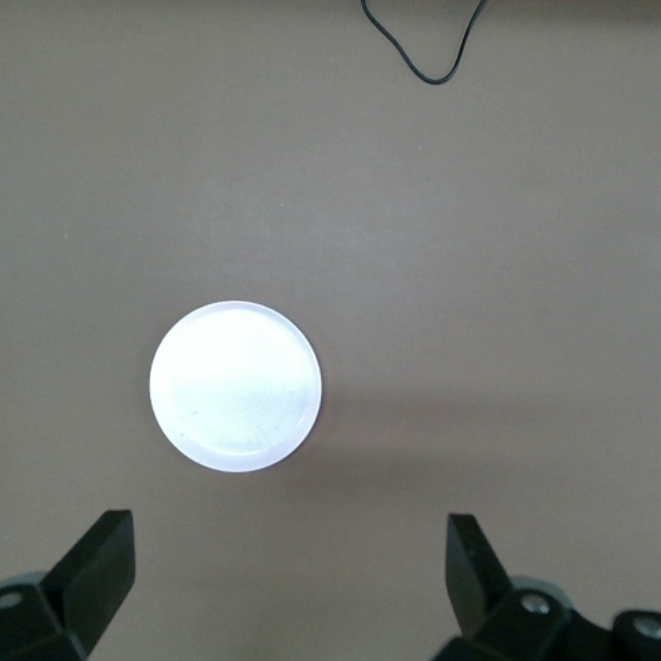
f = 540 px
From the fingertips, the distance to the white plate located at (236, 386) comes to 426mm.
